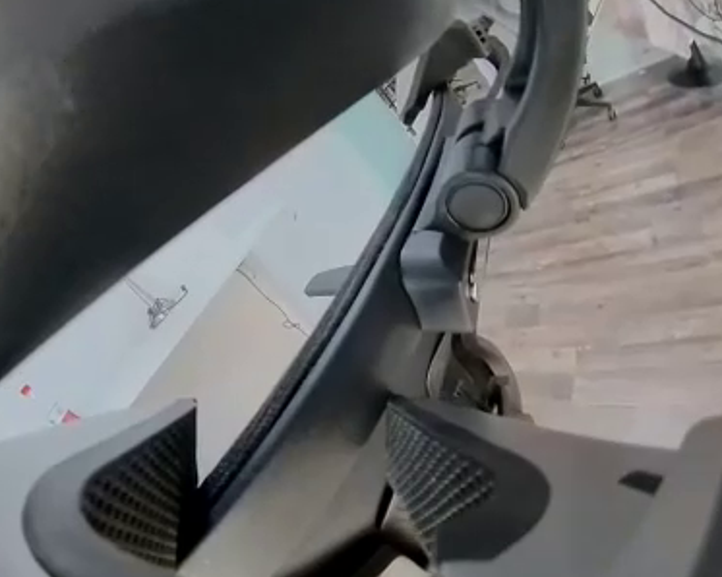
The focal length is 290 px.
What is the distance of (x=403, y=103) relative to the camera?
225 mm

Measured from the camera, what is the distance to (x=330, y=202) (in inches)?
74.07

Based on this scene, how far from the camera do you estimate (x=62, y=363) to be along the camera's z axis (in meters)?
0.780

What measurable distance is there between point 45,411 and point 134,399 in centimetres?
28.4

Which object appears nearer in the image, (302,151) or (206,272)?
(206,272)

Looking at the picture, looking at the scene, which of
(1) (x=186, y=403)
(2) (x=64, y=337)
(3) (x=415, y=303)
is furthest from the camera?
(2) (x=64, y=337)

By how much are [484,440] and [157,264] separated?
1303mm

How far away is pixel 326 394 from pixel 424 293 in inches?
2.24

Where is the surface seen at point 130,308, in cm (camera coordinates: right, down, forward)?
(-92.7, 10.4, 95.7)

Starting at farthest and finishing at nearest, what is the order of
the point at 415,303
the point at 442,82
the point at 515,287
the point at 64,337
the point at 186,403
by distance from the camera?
1. the point at 515,287
2. the point at 64,337
3. the point at 442,82
4. the point at 415,303
5. the point at 186,403

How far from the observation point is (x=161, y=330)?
937 mm

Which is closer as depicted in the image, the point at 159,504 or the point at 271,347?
the point at 159,504

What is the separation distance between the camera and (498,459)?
7.6cm

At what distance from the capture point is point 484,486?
0.076 meters

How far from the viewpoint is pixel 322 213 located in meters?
1.816

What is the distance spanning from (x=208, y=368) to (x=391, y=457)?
2.972 feet

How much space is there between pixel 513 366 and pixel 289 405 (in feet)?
3.708

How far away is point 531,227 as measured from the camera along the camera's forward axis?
141.5 cm

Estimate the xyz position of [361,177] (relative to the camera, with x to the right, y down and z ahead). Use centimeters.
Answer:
(2.1, -83.1, 212.0)

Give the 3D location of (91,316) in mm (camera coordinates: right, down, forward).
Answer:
(-1069, 142, 868)

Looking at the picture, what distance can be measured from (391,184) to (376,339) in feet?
7.913

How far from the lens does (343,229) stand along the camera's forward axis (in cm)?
193.3

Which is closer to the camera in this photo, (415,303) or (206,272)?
(415,303)
